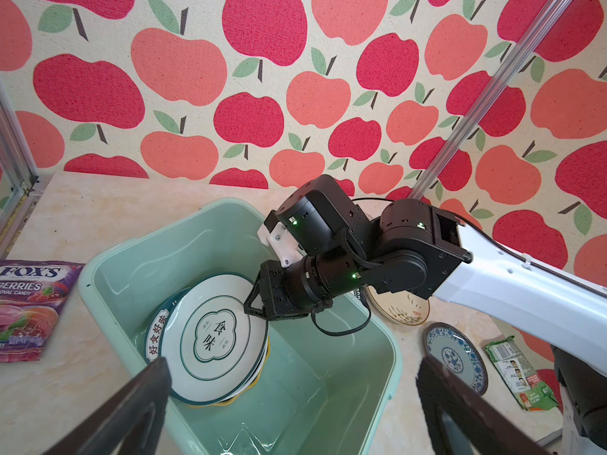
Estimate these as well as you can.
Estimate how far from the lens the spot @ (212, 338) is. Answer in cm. 42.8 centimetres or so.
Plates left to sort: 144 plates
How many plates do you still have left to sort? I have 144 plates left to sort.
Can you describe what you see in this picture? A robot arm's gripper reaches into a light green tub holding a stack of plates, with snack packets and more dishes on the table around it and apple-patterned wallpaper behind.
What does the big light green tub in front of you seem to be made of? The light green tub seems to be made of plastic.
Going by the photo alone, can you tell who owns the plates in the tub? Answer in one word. Unknown
